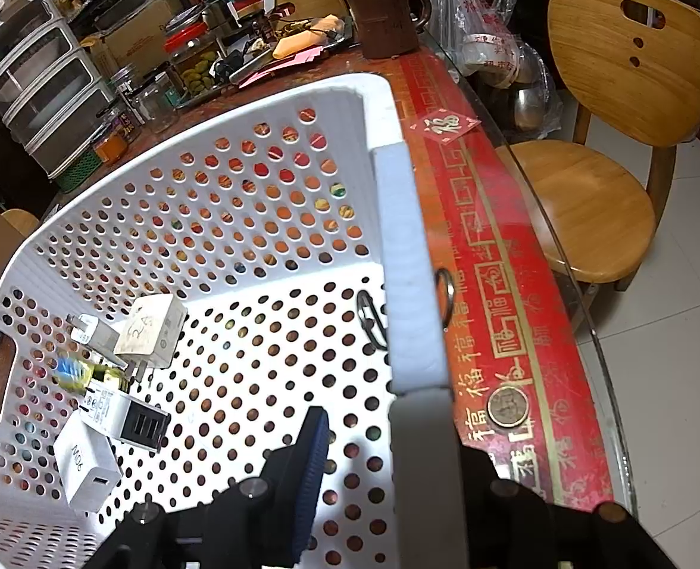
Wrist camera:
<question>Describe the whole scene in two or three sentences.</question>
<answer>A white perforated basket holding several plug-in chargers sits on a table with a red and gold covering decorated with Chinese characters. Jars and assorted clutter crowd the far side of the table, with clear-fronted drawers at the left. A light wooden chair stands on the pale tiled floor to the right.</answer>
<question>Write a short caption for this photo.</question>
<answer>Chargers in a white plastic basket</answer>
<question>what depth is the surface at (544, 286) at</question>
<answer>Approx. 0.208 metres.</answer>
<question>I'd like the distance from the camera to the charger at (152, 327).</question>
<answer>Approx. 0.249 metres.</answer>
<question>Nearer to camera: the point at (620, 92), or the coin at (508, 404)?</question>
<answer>The coin.</answer>
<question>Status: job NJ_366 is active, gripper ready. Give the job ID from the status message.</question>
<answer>NJ_366</answer>
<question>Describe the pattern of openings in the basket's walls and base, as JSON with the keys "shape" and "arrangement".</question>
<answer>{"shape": "round holes", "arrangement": "regular rows"}</answer>
